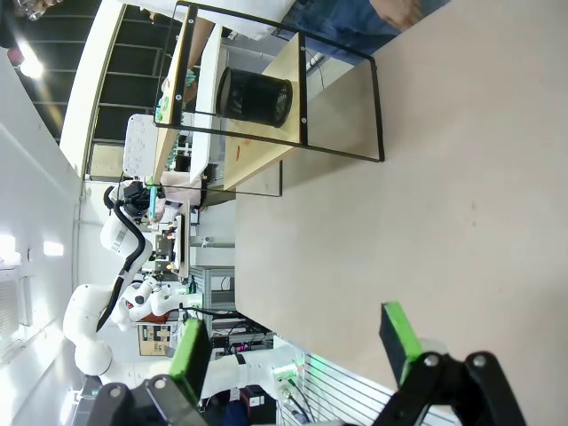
range the shelf at <267, 116> to the spot at pixel <298, 225> (meters): 0.340
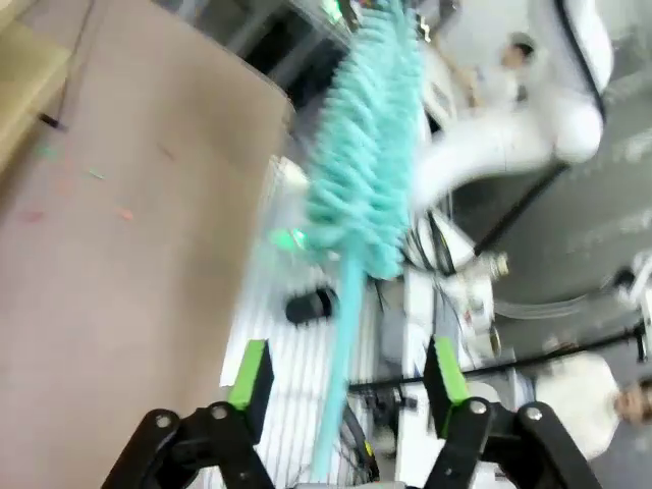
range the spot at pixel <597, 275> to the spot at pixel <108, 393> (meters): 2.640
